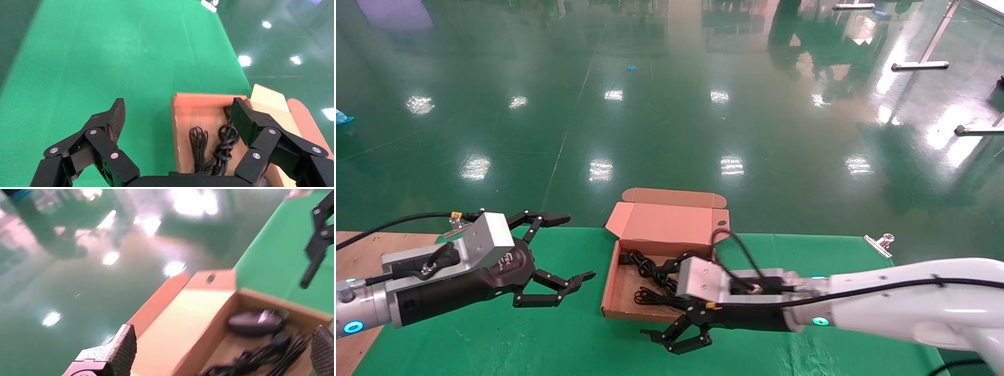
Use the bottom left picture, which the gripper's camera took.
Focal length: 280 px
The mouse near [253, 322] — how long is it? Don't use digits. ten centimetres
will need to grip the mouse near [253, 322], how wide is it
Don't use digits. five centimetres
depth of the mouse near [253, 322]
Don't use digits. forty-nine centimetres
